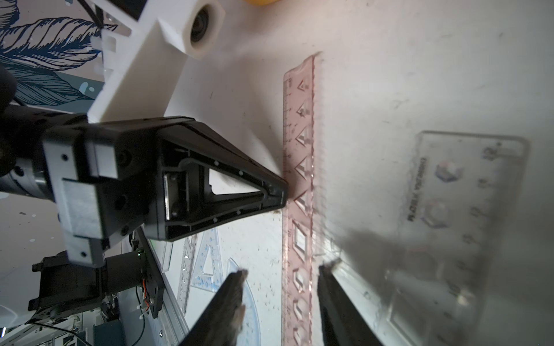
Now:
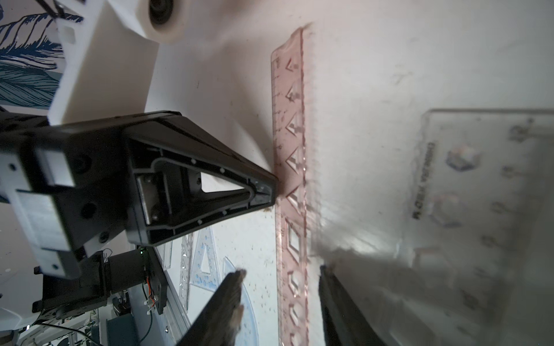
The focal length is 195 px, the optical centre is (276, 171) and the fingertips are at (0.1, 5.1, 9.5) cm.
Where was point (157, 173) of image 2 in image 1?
[181, 172]
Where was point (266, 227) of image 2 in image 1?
[273, 229]
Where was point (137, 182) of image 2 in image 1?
[163, 179]
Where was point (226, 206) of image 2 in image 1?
[240, 206]
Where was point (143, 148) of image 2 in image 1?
[171, 148]
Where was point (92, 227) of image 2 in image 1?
[121, 218]
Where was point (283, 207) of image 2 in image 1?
[290, 210]
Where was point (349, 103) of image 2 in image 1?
[354, 120]
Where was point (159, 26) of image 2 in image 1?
[194, 43]
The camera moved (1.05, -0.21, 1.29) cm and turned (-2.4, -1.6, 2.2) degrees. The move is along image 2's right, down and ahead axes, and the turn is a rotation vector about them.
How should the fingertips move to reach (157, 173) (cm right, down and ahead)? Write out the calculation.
Same point in image 1: (181, 172)
Lens distortion: small
Corrected for the turn = (181, 172) rotated by (2.4, 1.6, -2.2) degrees = (188, 167)
Parallax in x = 188 - 157 = 31 px
Pixels from centre = 188 - 276 = -88 px
Depth = (focal length × move right - pixels from centre × move ahead) / parallax = (195 × 1.05 - (-88) × 1.29) / 31 = (204.75 - (-113.52)) / 31 = 318.27 / 31 = 10.3 cm
Right of the camera = (x - centre x) × depth / focal length = (157 - 276) × 10.3 / 195 = -6.3 cm
Down from the camera = (y - centre y) × depth / focal length = (173 - 171) × 10.3 / 195 = 0.1 cm
Offset = (right, down, depth) - fingertips = (-6.3, 0.1, 10.3) - (0.1, 5.1, 9.5) = (-6.4, -5.0, 0.8) cm
Is that point where the fingertips would close? no
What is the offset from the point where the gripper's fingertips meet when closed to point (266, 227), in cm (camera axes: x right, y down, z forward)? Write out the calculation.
Same point in image 1: (273, 229)
Lens distortion: small
Corrected for the turn = (273, 229) rotated by (2.4, 1.6, -2.2) degrees = (280, 220)
Parallax in x = 280 - 266 = 14 px
Pixels from centre = 280 - 276 = 4 px
Depth = (focal length × move right - pixels from centre × move ahead) / parallax = (195 × 1.05 - 4 × 1.29) / 14 = (204.75 - 5.16) / 14 = 199.59 / 14 = 14.3 cm
Right of the camera ≈ -0.8 cm
Down from the camera ≈ 3.8 cm
Offset = (right, down, depth) - fingertips = (-0.8, 3.8, 14.3) - (0.1, 5.1, 9.5) = (-0.9, -1.3, 4.8) cm
Is that point where the fingertips would close? no
